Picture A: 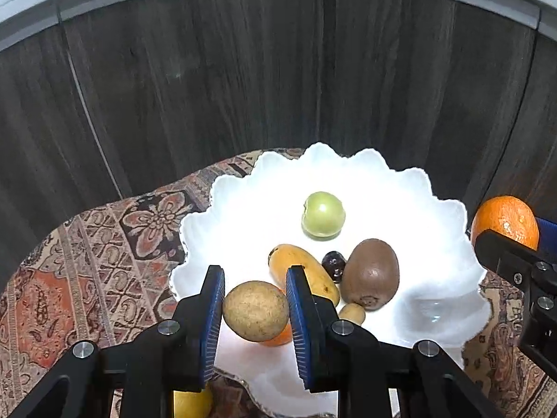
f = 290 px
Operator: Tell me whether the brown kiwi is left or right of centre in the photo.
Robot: right
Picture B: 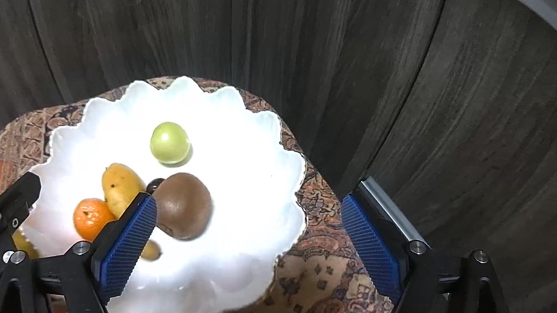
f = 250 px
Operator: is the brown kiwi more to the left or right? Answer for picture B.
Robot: left
